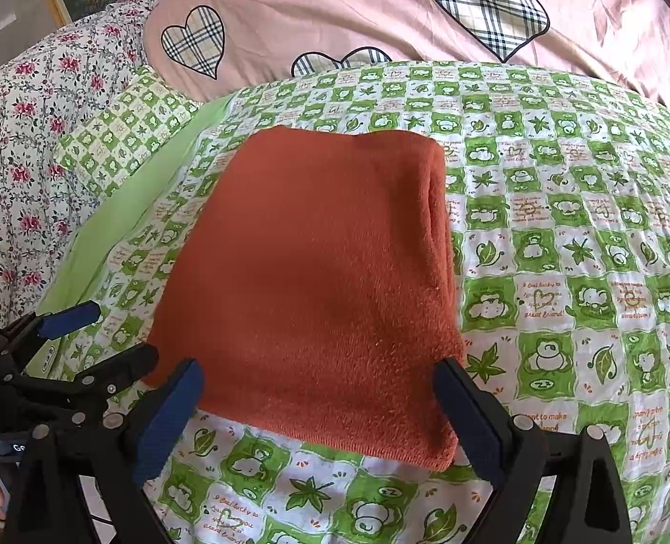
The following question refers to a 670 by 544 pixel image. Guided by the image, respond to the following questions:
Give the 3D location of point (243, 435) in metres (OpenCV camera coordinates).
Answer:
(-0.061, 0.111, 0.171)

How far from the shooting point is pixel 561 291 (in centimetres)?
16.3

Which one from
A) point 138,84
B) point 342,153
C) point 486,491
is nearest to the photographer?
point 486,491

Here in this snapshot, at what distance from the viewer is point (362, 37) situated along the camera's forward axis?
0.398 meters

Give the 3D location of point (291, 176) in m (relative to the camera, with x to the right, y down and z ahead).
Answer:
(-0.041, -0.093, 0.275)

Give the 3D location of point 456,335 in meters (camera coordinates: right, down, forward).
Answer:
(0.066, 0.034, 0.148)

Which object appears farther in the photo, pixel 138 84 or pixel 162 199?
pixel 138 84

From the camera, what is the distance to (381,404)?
0.459ft

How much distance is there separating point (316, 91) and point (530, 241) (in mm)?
410

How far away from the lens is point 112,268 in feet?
1.091

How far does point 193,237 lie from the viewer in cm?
24.2

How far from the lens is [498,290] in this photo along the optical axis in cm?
18.9

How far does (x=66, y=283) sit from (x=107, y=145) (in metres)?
0.346

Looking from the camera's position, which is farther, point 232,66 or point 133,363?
point 232,66

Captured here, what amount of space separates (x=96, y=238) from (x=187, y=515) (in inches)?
19.53

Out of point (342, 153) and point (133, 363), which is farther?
point (342, 153)

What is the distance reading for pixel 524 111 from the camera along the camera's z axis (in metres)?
0.274

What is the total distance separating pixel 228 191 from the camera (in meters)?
0.268

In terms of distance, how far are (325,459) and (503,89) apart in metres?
0.481

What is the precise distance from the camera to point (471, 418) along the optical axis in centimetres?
8.0

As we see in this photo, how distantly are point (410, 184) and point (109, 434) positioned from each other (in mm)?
233

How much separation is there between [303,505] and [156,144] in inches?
29.16

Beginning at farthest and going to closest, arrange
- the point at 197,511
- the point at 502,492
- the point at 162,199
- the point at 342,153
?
the point at 162,199 → the point at 342,153 → the point at 197,511 → the point at 502,492
